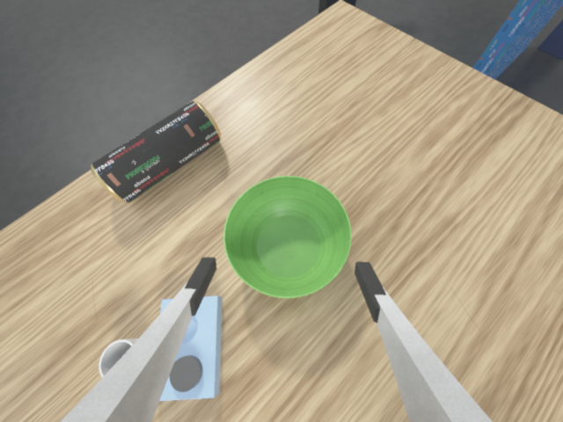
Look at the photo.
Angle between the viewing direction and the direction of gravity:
23°
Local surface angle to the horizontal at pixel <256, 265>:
44°
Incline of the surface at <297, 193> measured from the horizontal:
65°
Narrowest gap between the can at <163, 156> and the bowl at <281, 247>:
93 mm
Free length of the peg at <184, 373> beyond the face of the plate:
7 mm
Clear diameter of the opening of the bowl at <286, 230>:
109 mm
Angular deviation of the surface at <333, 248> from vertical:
36°
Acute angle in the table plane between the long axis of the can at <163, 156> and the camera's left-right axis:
40°
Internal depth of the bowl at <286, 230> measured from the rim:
45 mm
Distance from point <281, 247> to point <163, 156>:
158 mm
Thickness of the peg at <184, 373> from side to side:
25 mm
